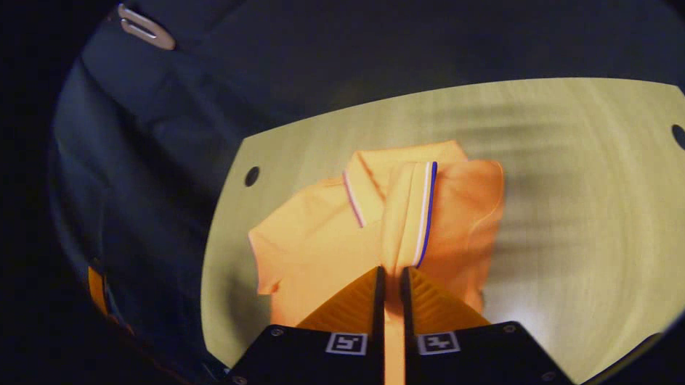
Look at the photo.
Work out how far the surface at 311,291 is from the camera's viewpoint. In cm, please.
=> Estimated at 29 centimetres.
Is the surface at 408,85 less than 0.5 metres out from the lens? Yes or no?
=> yes
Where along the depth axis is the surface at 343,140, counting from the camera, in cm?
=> The camera is 39 centimetres from the surface at 343,140.
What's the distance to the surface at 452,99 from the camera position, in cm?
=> Roughly 31 centimetres.
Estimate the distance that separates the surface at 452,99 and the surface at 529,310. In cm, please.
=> Around 35 centimetres.
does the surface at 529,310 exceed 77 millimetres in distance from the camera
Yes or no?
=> yes
